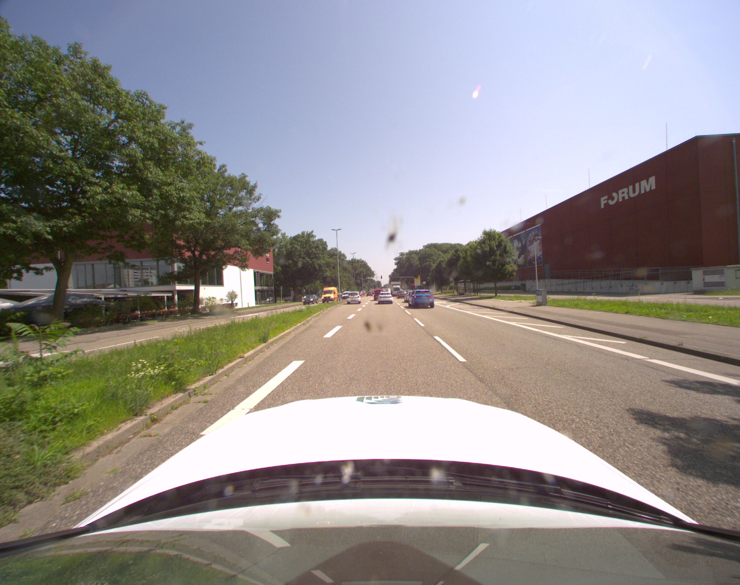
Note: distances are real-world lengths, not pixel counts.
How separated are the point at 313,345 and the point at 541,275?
46.0m

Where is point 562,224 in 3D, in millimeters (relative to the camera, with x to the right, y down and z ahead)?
(25853, -9039, 38174)

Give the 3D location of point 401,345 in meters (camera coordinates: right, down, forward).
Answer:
(0.71, 1.45, 7.43)

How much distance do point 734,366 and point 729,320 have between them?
5130 millimetres

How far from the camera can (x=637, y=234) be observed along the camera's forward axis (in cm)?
2715

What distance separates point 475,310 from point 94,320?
2881cm

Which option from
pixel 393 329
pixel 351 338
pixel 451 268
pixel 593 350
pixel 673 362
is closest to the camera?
pixel 673 362

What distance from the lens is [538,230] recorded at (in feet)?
145

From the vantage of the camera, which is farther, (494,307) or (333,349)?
(494,307)

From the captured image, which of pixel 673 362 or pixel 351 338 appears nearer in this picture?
pixel 673 362

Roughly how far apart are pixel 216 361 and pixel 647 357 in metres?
8.67

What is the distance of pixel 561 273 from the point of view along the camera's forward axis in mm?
36419

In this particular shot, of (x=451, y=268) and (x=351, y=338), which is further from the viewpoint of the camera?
(x=451, y=268)

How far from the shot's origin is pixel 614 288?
86.1ft

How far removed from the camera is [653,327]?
860 centimetres

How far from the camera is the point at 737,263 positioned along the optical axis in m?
21.6

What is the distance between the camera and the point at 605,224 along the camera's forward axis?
3098 centimetres

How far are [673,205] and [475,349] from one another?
2965 cm

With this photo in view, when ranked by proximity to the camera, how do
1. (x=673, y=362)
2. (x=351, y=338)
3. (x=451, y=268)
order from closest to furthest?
(x=673, y=362) < (x=351, y=338) < (x=451, y=268)

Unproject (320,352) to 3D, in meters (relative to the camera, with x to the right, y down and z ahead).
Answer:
(-1.37, 1.52, 6.96)

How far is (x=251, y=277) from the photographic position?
54.6 m

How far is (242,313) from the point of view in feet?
92.4

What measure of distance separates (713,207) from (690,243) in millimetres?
2936
